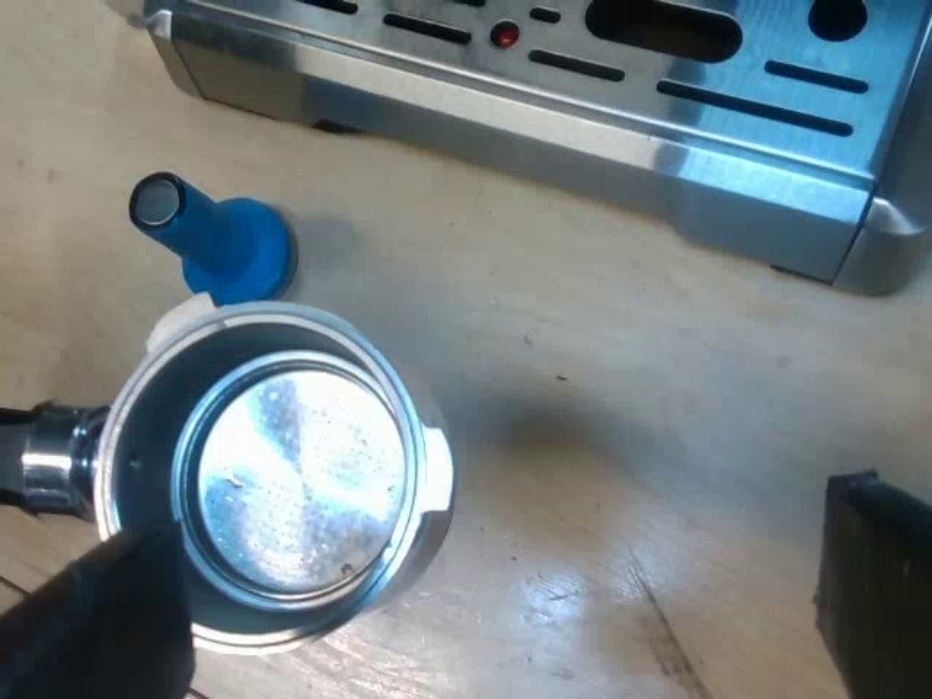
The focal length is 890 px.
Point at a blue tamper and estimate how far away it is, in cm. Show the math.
Pixel: (235, 246)
Edges: (131, 218), (292, 269)
Span in pixels = sqrt((292 - 131)^2 + (269 - 218)^2) = 169 px
True span: about 7.2 cm
Depth = focal length * true span / span in pixels = 890 * 7.2 / 169 = 37.9 cm
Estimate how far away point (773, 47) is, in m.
0.306
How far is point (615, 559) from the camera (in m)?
0.338
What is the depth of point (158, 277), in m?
0.411
